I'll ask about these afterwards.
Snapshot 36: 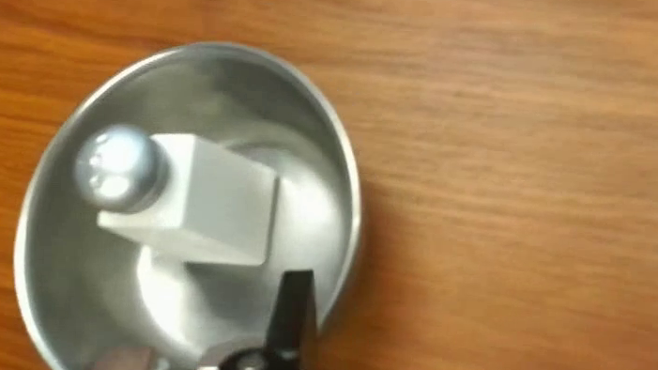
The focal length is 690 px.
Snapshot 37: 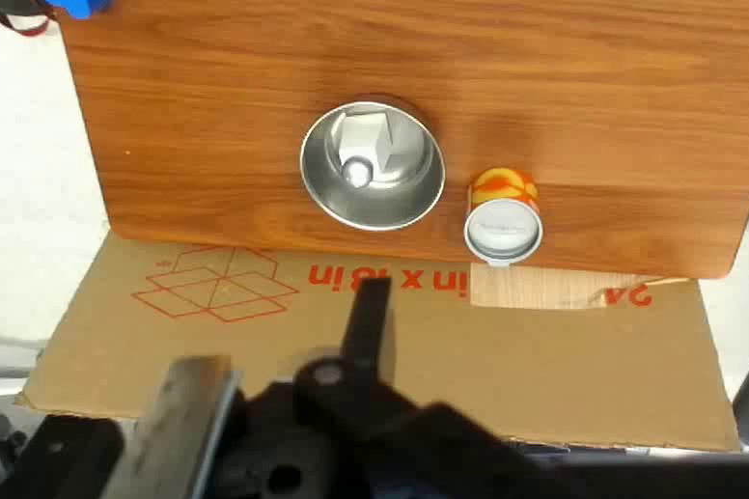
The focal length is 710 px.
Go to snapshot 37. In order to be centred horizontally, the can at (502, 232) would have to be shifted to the left.
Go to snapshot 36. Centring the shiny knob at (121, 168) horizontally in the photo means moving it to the right.
